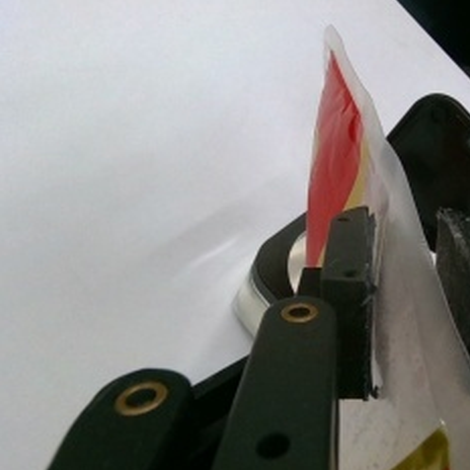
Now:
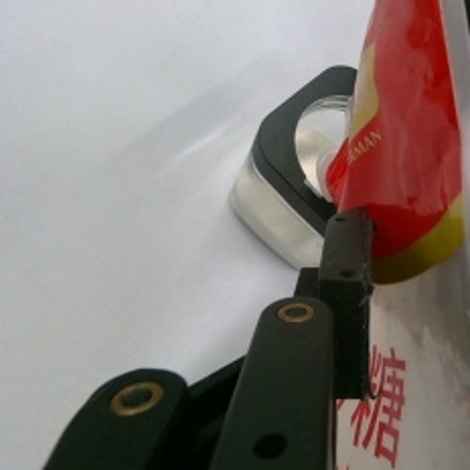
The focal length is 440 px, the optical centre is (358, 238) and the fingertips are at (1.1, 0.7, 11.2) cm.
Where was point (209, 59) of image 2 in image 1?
[228, 180]
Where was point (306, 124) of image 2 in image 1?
[298, 247]
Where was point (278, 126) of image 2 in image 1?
[274, 250]
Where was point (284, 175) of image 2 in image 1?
[276, 292]
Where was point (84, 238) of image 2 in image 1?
[101, 334]
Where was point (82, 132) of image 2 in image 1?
[112, 241]
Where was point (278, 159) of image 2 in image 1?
[272, 278]
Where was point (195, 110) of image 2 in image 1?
[211, 224]
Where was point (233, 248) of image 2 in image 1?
[234, 348]
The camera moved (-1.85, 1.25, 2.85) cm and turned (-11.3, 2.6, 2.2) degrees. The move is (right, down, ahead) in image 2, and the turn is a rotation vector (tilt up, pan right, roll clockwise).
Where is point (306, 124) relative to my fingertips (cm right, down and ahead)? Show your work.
Same point in image 1: (298, 247)
Lens distortion: small
With the camera's turn undone = (298, 247) rotated by (11.3, -2.6, -2.2) degrees = (275, 162)
Disparity in y = 162 - 124 = 38 px
Pixels from centre = 162 - 238 = -76 px
Depth = (focal length · move down - pixels from centre · move ahead) / disparity = (440 · 1.25 - (-76) · 2.85) / 38 = (550 - (-216.6)) / 38 = 766.6 / 38 = 20.2 cm
Right of the camera = (x - centre x) · depth / focal length = (306 - 358) · 20.2 / 440 = -2.4 cm
Down from the camera = (y - centre y) · depth / focal length = (124 - 238) · 20.2 / 440 = -5.2 cm
From the fingertips = (right, down, depth) - fingertips = (-2.4, -5.2, 20.2) - (1.1, 0.7, 11.2) = (-3.5, -5.9, 9.0) cm
Would closing now pinch that exact spot? no
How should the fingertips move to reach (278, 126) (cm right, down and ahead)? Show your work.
Same point in image 1: (274, 250)
Lens distortion: small
With the camera's turn undone = (274, 250) rotated by (11.3, -2.6, -2.2) degrees = (251, 166)
Disparity in y = 166 - 126 = 40 px
Pixels from centre = 166 - 238 = -72 px
Depth = (focal length · move down - pixels from centre · move ahead) / disparity = (440 · 1.25 - (-72) · 2.85) / 40 = (550 - (-205.2)) / 40 = 755.2 / 40 = 18.9 cm
Right of the camera = (x - centre x) · depth / focal length = (278 - 358) · 18.9 / 440 = -3.4 cm
Down from the camera = (y - centre y) · depth / focal length = (126 - 238) · 18.9 / 440 = -4.8 cm
From the fingertips = (right, down, depth) - fingertips = (-3.4, -4.8, 18.9) - (1.1, 0.7, 11.2) = (-4.5, -5.5, 7.7) cm
Would closing now pinch that exact spot? no
